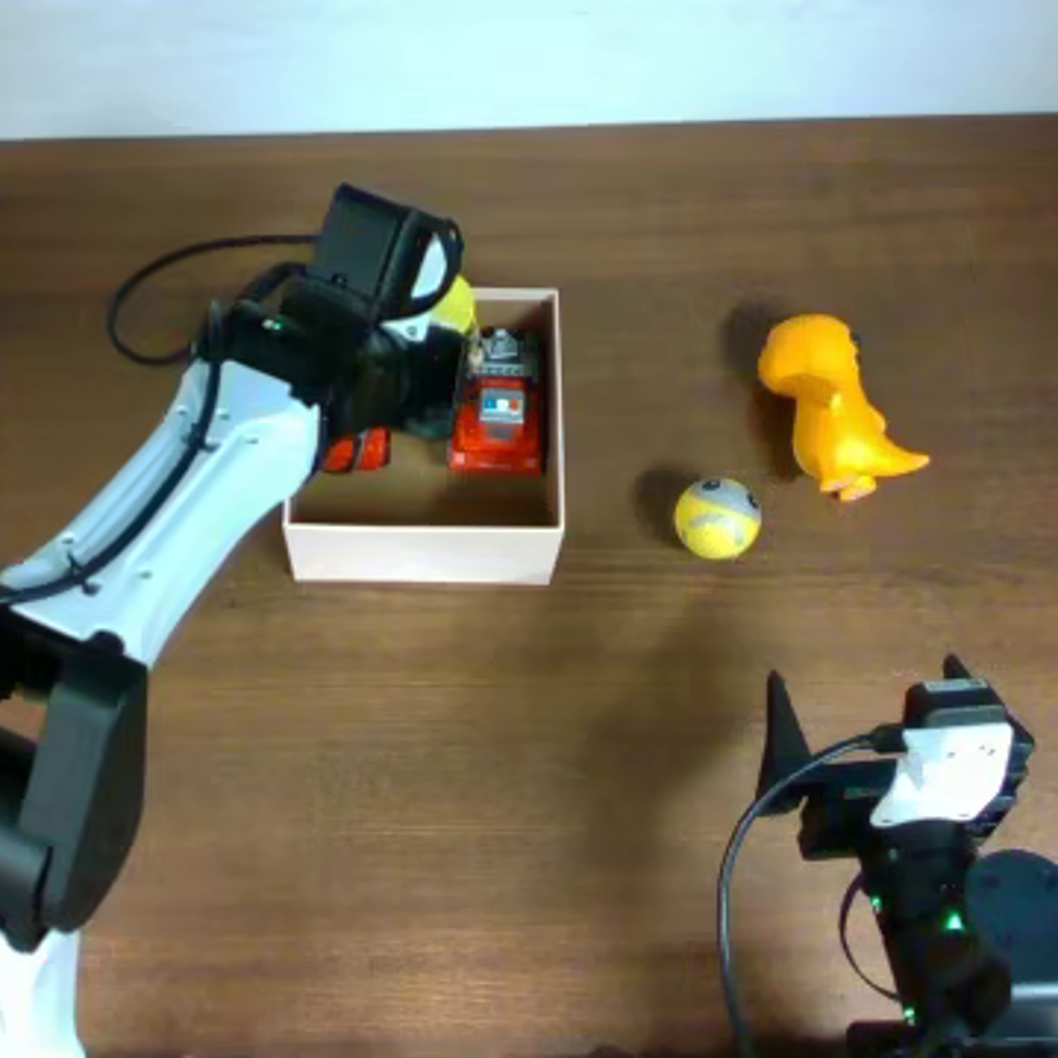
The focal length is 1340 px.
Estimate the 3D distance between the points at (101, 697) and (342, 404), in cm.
21.9
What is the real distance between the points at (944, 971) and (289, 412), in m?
0.400
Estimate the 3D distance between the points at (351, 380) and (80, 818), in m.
0.252
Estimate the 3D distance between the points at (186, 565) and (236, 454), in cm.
5.8
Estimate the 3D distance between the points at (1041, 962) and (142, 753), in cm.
39.5
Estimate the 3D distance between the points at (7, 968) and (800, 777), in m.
0.408
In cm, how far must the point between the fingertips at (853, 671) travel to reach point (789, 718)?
6.8
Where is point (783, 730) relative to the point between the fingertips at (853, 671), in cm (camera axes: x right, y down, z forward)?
-5.5, 2.7, -4.9
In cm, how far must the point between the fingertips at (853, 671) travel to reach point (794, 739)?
8.1
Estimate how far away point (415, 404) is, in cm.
80.5
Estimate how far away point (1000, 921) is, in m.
0.591
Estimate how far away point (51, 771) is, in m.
0.484
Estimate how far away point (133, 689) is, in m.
0.479
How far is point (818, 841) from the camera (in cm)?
72.7
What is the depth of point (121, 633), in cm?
49.8
